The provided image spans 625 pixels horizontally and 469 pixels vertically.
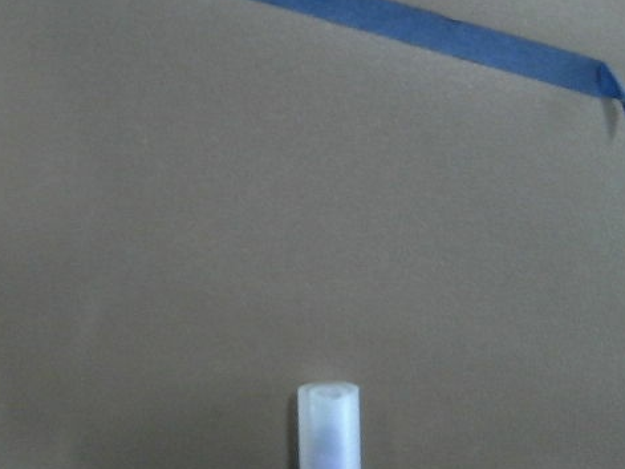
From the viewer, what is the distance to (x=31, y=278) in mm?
159

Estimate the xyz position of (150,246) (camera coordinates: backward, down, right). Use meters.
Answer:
(-0.160, 0.003, -0.042)

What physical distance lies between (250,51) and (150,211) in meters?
0.050

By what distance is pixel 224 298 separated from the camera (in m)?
0.162

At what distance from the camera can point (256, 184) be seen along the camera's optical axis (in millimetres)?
161

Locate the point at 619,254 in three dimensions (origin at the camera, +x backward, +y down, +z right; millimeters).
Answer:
(-166, 5, 82)

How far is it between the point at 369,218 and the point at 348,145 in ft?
0.066

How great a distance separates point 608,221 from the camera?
0.544 feet

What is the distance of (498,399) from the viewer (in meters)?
0.166

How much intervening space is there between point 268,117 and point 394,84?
0.114 ft

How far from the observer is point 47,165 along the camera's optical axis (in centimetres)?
15.8

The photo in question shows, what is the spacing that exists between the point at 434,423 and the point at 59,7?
14.7 centimetres

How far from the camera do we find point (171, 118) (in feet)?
0.524

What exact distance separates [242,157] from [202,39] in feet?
0.108

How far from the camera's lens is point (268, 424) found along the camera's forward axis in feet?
0.536

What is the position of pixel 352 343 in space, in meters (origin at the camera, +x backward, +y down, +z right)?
(-0.164, 0.029, 0.010)

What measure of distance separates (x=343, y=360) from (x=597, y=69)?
10.4cm

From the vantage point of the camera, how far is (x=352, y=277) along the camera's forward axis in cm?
16.3
